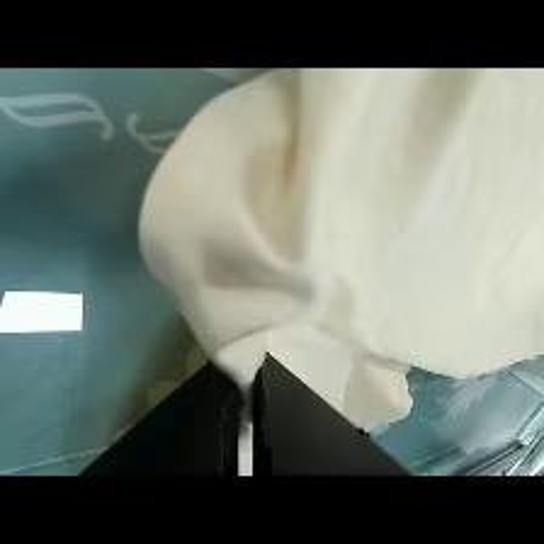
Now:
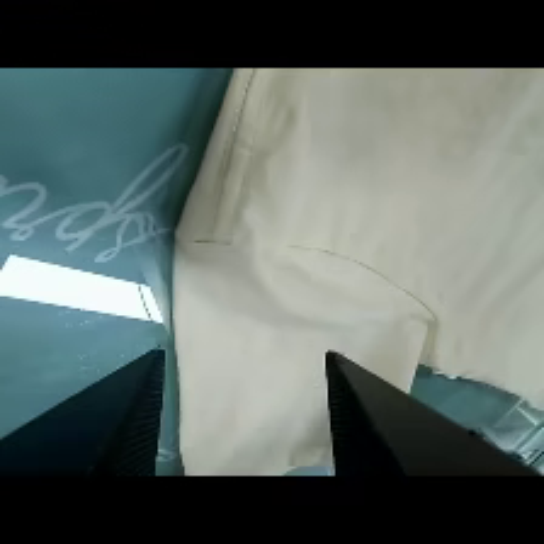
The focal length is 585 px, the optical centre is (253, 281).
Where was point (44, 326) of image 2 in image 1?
out of view
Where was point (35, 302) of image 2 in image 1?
out of view
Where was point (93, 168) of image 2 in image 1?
out of view
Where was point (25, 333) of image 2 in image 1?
out of view
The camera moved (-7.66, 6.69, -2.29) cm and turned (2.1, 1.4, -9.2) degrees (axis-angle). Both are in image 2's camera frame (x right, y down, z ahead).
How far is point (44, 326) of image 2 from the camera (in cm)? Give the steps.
Match in image 1: out of view, so can't triangulate
Estimated depth ≈ 18.5 cm
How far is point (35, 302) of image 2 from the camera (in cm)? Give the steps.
Match in image 1: out of view, so can't triangulate
Estimated depth ≈ 17.7 cm
